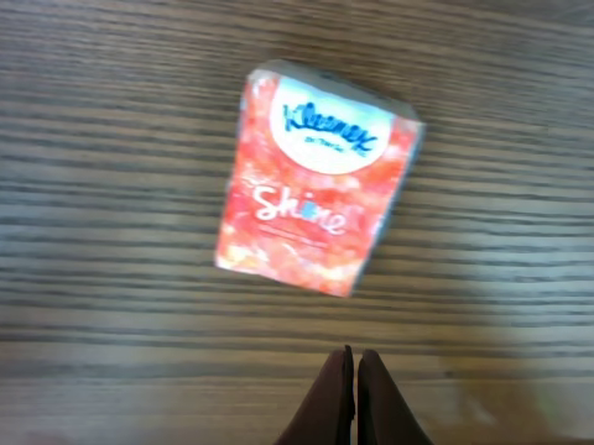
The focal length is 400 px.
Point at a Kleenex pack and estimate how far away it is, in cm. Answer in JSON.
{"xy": [317, 186], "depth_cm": 13.2}
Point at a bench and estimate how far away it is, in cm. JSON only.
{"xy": [581, 308], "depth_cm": 20.6}
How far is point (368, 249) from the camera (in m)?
0.147
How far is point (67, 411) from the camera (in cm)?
21.7
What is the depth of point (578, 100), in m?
0.150
